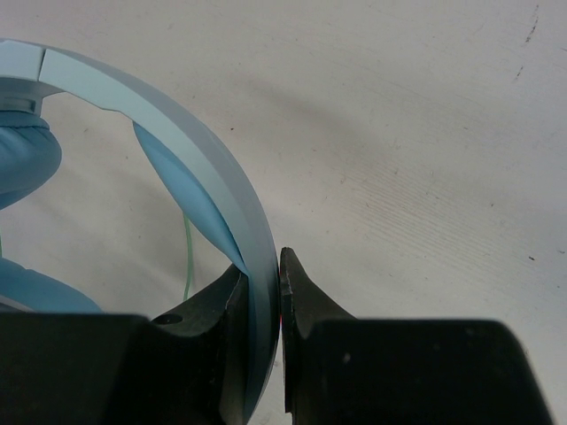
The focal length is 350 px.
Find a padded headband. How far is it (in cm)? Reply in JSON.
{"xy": [204, 177], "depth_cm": 10.0}
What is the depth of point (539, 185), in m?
0.28
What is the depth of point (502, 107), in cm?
28.9
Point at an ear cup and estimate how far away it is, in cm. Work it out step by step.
Pixel: (30, 150)
Endpoints: (30, 113), (30, 192)
Apparent size = 192 - 113 = 79 px
True size ≈ 2.9 cm
Distance from the camera = focal length · true size / apparent size = 350 · 2.9 / 79 = 12.8 cm
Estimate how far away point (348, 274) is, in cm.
31.0
